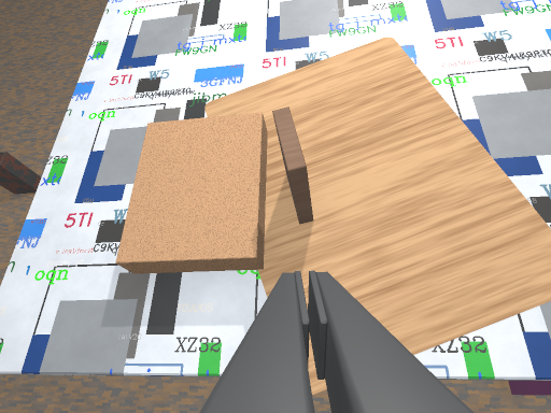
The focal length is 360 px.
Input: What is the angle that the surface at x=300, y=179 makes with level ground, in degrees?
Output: 90°
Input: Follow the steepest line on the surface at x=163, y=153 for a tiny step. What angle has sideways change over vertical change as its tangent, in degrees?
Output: 90°
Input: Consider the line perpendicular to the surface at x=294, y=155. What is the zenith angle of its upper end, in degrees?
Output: 0°
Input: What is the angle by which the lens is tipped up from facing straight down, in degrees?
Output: 29°
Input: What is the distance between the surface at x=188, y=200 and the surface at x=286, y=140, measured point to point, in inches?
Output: 6 inches
